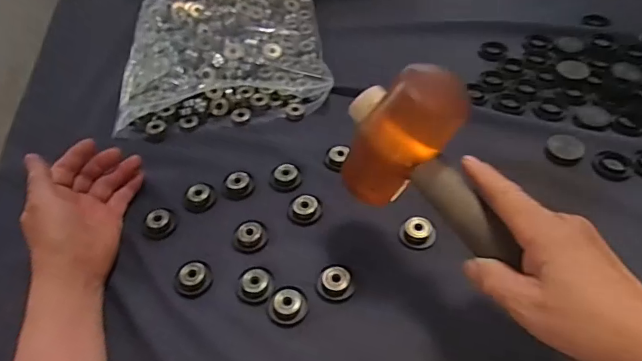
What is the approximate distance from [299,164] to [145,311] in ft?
0.68

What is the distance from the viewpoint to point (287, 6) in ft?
2.25

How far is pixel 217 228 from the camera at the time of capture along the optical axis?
0.46 meters

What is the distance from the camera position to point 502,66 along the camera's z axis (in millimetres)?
581

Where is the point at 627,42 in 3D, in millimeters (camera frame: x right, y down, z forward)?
(360, -163, 581)

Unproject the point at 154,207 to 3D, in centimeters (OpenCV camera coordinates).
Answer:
(-16.6, 2.7, 47.0)

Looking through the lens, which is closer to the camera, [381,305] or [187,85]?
[381,305]

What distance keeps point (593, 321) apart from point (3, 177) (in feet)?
1.86

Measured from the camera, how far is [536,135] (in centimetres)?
49.2

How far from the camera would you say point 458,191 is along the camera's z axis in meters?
0.32

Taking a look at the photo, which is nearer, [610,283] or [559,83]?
[610,283]

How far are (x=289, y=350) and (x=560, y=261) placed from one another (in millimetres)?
207

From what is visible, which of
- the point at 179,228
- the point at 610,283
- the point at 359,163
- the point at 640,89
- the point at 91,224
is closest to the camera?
the point at 610,283

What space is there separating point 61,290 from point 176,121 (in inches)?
9.98

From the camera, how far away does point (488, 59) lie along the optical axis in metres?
0.60

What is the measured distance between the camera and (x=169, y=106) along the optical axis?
55.3cm

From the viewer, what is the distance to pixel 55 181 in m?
0.42

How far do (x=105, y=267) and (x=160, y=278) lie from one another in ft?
0.15

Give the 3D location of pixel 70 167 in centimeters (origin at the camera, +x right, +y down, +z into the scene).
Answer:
(-23.6, -1.2, 44.1)

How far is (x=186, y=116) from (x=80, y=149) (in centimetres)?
13.9

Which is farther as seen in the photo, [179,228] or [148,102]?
[148,102]

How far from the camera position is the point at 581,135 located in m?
0.49

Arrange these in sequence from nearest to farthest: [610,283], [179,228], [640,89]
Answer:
1. [610,283]
2. [179,228]
3. [640,89]
